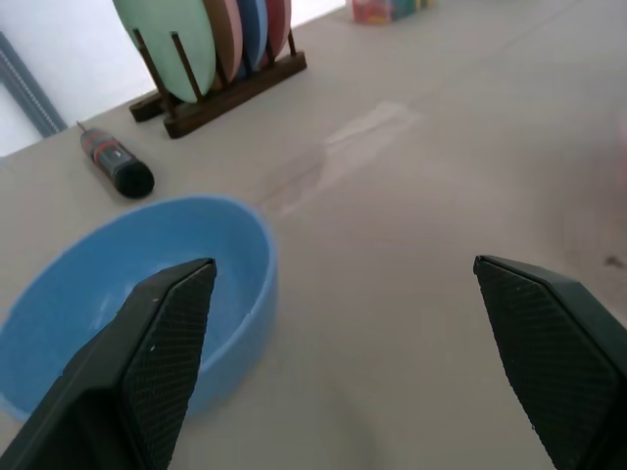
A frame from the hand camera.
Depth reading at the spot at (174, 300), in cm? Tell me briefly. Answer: 7.4 centimeters.
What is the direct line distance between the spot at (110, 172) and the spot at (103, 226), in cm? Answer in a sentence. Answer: I'd say 14.4 centimeters.
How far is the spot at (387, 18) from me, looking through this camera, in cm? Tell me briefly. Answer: 59.0 centimeters or so.
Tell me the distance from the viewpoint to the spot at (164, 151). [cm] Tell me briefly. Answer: 42.9 centimeters.
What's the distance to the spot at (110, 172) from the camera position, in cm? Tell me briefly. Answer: Approximately 36.4 centimeters.
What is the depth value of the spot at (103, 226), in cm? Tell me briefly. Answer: Depth: 24.4 centimeters.
